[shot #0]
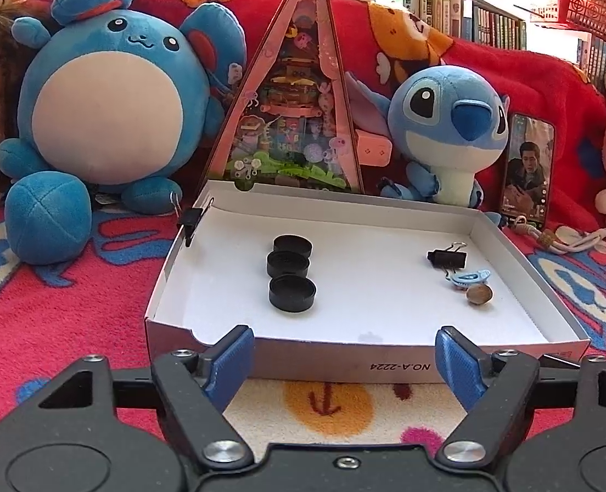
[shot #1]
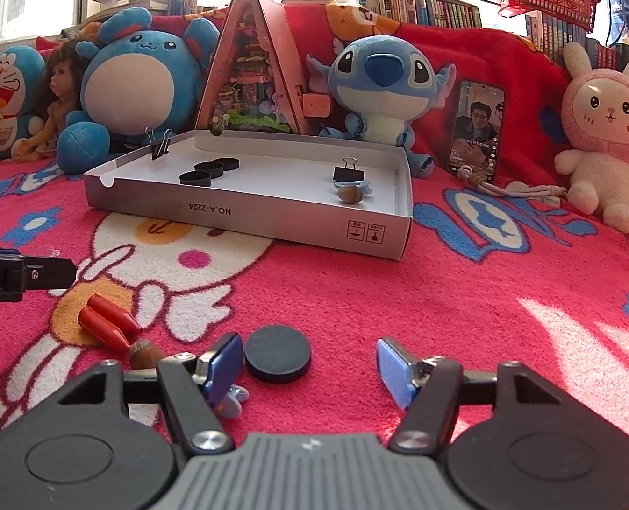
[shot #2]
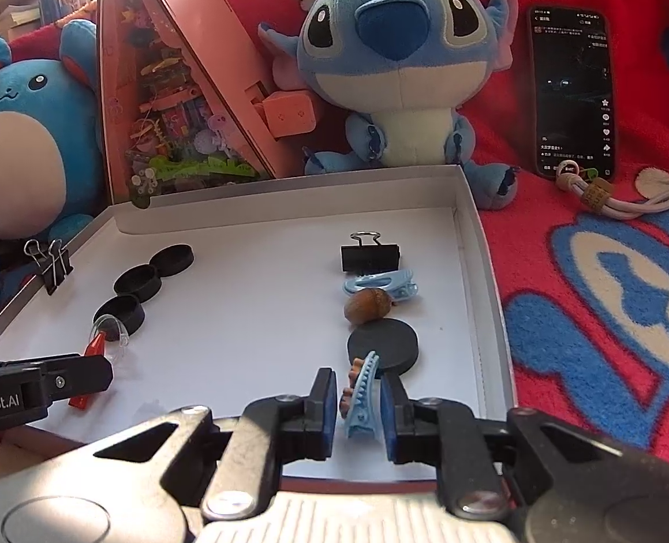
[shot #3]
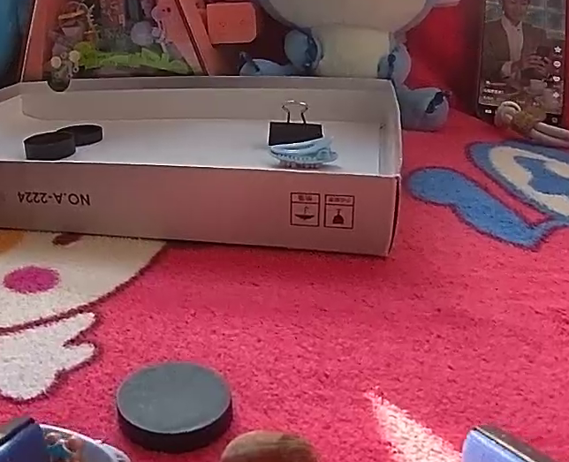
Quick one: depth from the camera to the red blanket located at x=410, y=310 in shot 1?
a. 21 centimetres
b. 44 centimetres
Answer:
a
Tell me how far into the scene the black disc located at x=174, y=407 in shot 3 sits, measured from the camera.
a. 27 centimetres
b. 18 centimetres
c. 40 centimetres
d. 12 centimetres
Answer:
b
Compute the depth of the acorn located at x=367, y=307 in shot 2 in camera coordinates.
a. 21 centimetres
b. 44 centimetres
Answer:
a
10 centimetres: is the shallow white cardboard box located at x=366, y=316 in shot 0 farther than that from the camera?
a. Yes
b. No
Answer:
a
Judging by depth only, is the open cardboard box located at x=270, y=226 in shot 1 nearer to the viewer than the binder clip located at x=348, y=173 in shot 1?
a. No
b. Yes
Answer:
b
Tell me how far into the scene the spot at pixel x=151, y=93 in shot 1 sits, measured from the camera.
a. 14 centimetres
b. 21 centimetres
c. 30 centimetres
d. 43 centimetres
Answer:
d
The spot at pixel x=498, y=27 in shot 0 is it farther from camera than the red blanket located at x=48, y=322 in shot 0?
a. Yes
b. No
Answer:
a
